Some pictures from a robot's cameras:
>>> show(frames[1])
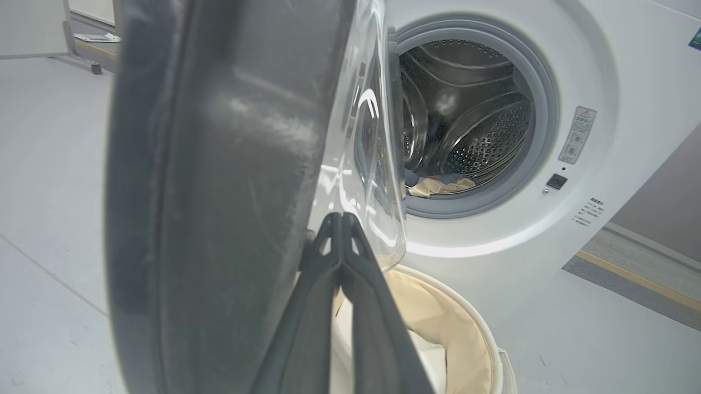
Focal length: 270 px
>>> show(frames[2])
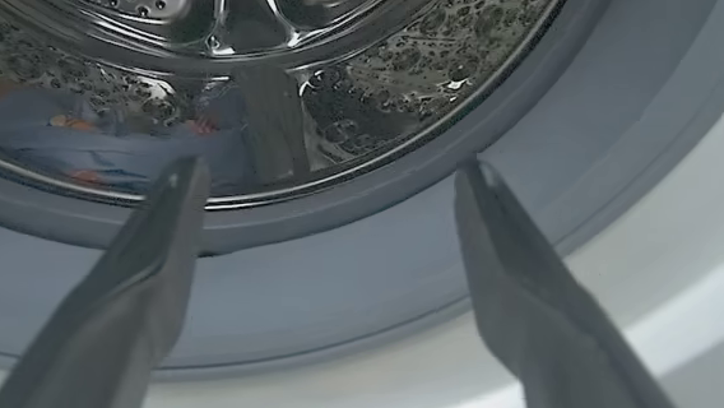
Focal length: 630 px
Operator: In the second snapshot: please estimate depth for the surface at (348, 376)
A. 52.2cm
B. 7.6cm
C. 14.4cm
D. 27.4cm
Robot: D
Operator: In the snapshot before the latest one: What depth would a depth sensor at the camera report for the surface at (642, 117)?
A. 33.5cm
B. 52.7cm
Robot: A
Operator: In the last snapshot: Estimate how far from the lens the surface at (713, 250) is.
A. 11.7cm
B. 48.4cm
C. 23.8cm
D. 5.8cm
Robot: C
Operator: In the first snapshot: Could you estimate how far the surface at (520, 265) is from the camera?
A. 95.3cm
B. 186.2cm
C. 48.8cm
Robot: C
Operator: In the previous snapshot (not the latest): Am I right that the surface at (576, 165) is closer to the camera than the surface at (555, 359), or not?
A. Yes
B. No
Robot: A
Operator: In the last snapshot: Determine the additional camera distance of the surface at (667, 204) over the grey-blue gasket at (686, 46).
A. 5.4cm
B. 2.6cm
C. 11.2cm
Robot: A
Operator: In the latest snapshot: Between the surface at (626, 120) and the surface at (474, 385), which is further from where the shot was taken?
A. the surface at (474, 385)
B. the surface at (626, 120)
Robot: A
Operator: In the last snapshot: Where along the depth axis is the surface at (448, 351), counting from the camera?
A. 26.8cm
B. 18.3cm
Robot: A
